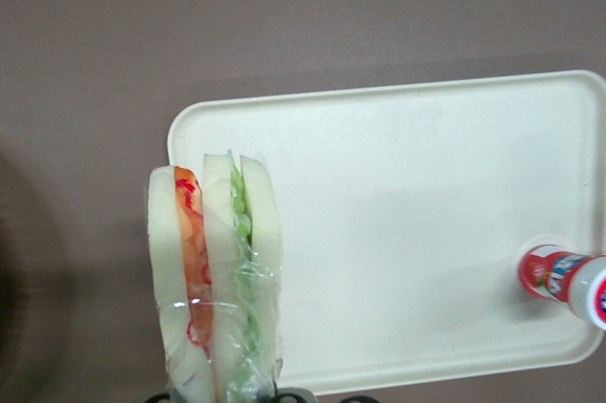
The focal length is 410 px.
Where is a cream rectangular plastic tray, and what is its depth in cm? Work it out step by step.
Location: (416, 190)
Edges: (386, 87), (411, 382)
Apparent span = √((411 - 386)² + (382 - 87)²) = 296 px
Physical span ≈ 26.9 cm
Distance from the camera = focal length · physical span / apparent span = 410 · 26.9 / 296 = 37.3 cm
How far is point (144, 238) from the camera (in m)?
0.353
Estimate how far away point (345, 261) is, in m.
0.363
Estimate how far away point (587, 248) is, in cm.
37.4
